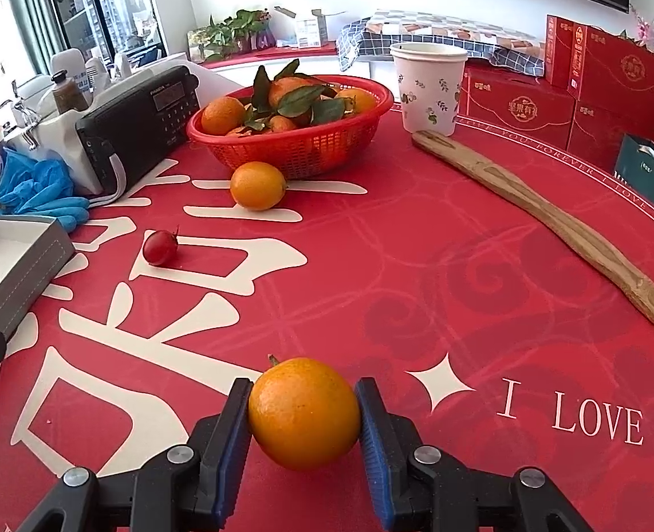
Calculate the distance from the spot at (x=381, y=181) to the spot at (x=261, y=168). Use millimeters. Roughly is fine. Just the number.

87

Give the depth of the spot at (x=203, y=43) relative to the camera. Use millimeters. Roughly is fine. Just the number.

1585

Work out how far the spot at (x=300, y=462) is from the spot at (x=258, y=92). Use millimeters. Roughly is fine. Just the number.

240

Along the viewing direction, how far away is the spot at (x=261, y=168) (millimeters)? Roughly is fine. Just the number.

221

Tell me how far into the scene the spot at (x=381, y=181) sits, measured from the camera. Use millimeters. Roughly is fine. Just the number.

251

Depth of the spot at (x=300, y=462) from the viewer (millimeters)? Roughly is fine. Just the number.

90

